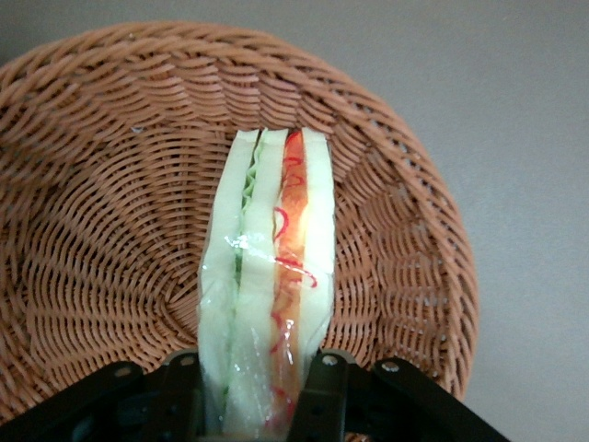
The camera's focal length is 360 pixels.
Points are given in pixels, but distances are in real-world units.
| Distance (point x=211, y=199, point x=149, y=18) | 4.4 inches |
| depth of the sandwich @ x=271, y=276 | 5.0 inches |
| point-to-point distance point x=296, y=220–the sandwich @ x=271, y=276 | 1.0 inches |
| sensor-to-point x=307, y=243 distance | 5.3 inches |
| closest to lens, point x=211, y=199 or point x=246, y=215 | Point x=246, y=215 |
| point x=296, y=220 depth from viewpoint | 5.5 inches |
